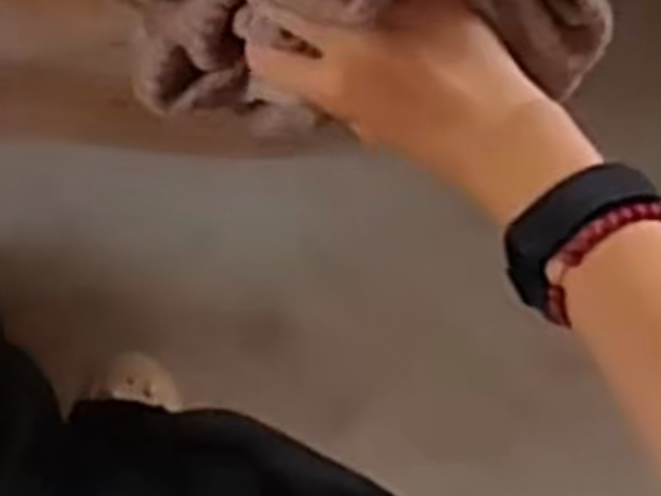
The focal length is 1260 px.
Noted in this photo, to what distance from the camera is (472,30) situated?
1.729 feet

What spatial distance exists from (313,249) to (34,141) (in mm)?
329

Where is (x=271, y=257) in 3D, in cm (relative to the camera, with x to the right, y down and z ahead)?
(-6.5, 1.0, 138.7)

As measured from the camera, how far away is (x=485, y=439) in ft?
4.353

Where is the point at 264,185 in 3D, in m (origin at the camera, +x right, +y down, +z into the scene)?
(-0.072, -0.067, 1.365)

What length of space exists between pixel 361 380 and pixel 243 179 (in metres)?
0.255

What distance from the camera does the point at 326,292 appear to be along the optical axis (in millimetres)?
1375

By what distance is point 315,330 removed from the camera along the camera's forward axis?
138.9 centimetres

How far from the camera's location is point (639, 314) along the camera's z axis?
445mm

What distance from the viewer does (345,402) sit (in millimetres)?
1397

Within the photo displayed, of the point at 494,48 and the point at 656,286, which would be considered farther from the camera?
the point at 494,48

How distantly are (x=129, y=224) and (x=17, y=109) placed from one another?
7.05 inches

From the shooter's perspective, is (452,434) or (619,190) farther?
(452,434)

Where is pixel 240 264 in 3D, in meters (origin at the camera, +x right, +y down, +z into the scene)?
(-0.101, 0.019, 1.401)

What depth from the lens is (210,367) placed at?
1.440m

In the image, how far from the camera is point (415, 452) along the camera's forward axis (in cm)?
137.3

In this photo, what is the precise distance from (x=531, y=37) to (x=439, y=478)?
894 mm

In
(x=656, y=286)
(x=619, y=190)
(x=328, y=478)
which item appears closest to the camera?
(x=656, y=286)

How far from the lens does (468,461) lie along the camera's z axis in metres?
1.346

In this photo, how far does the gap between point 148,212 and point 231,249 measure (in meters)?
0.102

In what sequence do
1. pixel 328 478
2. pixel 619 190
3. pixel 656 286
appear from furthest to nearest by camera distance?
pixel 328 478
pixel 619 190
pixel 656 286

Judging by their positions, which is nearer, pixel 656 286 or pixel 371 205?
pixel 656 286

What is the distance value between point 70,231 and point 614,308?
103.9 cm
